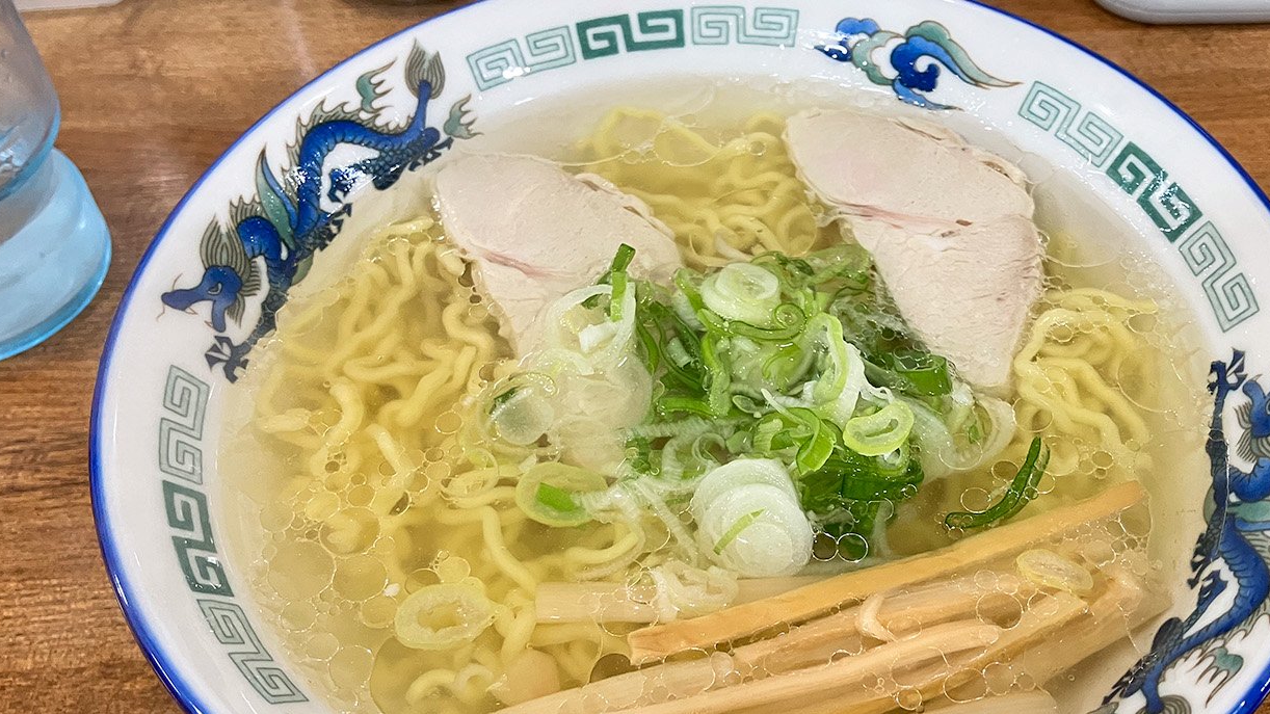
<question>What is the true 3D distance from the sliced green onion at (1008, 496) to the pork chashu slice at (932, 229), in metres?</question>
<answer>0.063 m.</answer>
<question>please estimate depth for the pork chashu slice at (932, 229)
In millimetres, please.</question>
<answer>229 mm.</answer>
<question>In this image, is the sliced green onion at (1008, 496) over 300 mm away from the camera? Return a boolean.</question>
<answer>False</answer>
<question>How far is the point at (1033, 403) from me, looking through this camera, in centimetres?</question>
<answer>20.7 cm.</answer>
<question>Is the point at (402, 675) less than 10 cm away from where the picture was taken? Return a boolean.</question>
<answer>False</answer>
